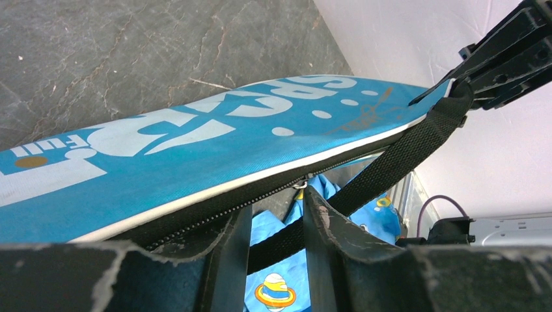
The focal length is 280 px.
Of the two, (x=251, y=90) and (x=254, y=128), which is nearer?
(x=254, y=128)

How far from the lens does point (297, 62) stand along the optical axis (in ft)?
1.568

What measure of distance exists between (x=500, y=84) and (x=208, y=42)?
0.313 metres

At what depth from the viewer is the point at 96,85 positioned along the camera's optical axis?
9.36 inches

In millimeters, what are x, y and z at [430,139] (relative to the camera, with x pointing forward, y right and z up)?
(148, 79, 9)

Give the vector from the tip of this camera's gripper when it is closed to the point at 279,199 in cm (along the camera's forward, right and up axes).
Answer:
(21.7, 0.1, -3.6)

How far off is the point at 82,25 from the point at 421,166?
30.30 inches

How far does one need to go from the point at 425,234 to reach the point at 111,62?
0.751 m

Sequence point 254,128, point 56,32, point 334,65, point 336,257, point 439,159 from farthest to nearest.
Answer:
1. point 439,159
2. point 334,65
3. point 56,32
4. point 254,128
5. point 336,257

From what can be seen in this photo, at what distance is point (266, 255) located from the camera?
0.428ft

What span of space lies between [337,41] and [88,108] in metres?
0.551

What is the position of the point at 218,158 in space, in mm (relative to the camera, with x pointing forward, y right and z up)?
(130, -29, -1)

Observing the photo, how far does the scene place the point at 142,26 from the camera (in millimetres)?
282

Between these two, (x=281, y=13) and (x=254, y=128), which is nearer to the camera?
(x=254, y=128)

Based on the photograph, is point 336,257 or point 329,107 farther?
point 329,107

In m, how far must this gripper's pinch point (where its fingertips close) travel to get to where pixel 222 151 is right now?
0.035

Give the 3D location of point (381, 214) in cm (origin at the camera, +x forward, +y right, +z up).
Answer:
(52.8, 18.9, -10.9)

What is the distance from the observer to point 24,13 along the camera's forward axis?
0.213 meters

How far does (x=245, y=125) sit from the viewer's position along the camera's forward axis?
18.9 centimetres

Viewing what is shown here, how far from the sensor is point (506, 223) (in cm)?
42.9

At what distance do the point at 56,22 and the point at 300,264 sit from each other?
0.331 meters

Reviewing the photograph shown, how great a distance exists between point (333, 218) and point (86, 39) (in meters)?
0.265

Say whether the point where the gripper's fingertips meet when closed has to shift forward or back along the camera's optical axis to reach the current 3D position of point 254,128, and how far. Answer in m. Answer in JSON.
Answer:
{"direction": "forward", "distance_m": 0.037}

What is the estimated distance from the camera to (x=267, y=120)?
205 mm

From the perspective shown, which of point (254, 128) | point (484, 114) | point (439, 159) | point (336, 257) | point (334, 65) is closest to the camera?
point (336, 257)

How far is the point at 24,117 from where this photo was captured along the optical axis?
0.649ft

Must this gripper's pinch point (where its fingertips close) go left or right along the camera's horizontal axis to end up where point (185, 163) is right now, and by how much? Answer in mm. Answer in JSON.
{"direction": "left", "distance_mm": 40}
